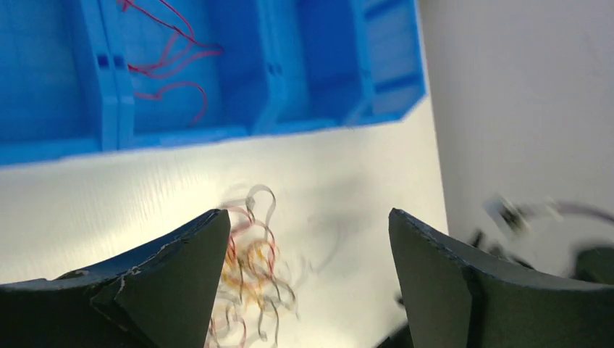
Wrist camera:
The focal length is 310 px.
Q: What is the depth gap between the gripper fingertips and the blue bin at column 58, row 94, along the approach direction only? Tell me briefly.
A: 171 mm more.
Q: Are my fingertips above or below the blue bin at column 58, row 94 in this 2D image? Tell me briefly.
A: The fingertips appear below the blue bin at column 58, row 94 in the 2D image.
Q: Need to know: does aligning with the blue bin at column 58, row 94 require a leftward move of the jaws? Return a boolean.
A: True
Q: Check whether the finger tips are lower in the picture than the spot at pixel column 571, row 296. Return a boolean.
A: False.
